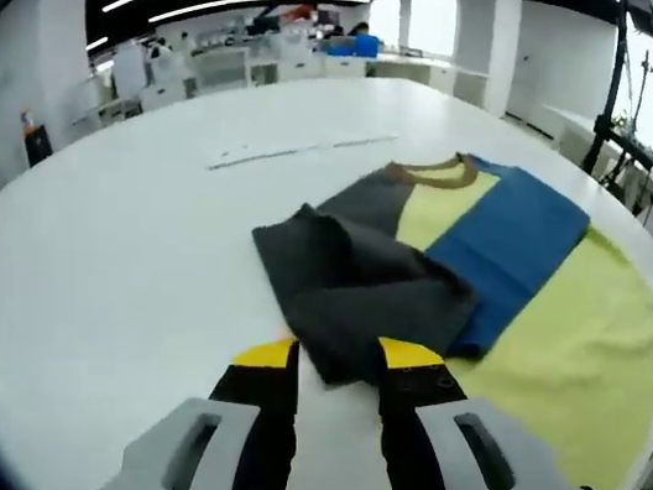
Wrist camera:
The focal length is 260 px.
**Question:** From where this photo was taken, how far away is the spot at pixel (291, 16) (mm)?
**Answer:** approximately 4201 mm

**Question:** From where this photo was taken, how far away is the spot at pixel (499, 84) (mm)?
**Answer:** approximately 2763 mm

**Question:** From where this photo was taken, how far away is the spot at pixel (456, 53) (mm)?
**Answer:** approximately 2918 mm

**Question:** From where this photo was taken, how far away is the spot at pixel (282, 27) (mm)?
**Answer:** approximately 4325 mm

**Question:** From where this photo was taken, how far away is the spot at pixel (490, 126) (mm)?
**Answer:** approximately 472 mm

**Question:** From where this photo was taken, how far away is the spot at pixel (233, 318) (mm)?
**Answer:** approximately 165 mm

